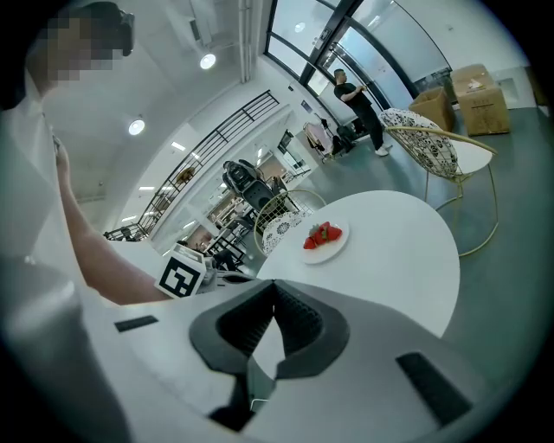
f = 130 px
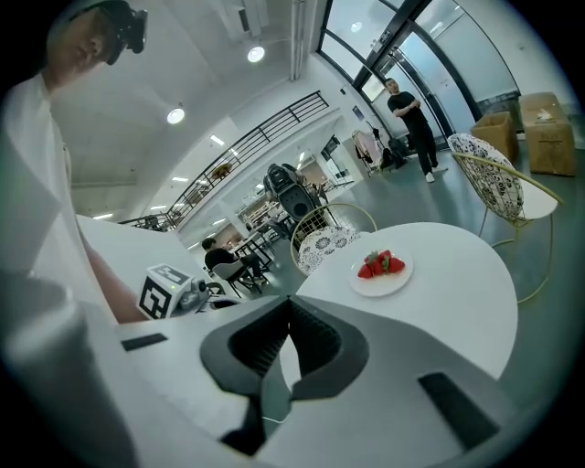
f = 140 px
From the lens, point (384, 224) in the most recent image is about 1.708 meters away.
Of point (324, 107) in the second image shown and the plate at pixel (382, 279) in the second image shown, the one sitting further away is point (324, 107) in the second image shown.
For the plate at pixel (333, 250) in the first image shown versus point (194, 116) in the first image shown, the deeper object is point (194, 116) in the first image shown.
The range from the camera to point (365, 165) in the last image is 3.954 meters.
